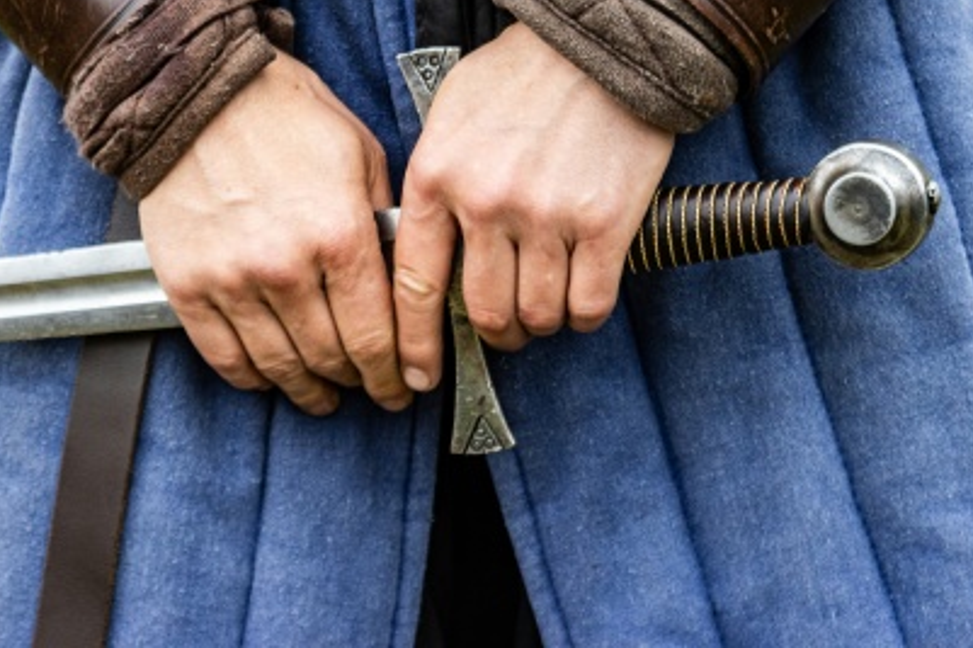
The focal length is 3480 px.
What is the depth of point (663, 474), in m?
1.314
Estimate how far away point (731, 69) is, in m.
1.249
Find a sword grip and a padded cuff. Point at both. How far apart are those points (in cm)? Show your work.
Sword grip: at (797, 214), depth ~ 124.0 cm
Padded cuff: at (617, 20), depth ~ 124.3 cm
Gap in the image plane ~ 9.4 cm
Depth gap = 124.3 - 124.0 = 0.3 cm
Distance = sqrt(gap in the image plane**2 + depth gap**2) = sqrt(9.4**2 + 0.3**2) = 9.4 cm
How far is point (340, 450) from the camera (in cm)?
133.2
